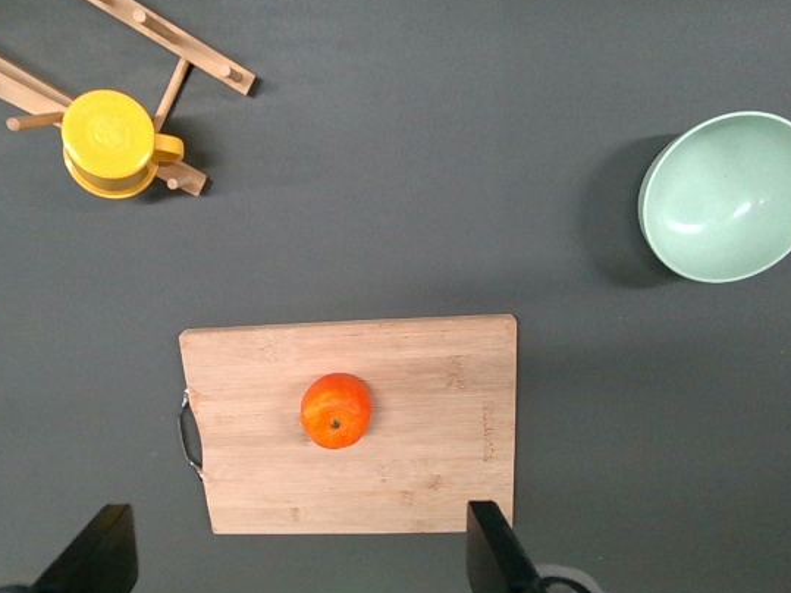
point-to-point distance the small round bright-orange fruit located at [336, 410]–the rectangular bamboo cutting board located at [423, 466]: 0.133 m
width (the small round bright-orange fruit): 0.065 m
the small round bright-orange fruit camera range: 0.519 m
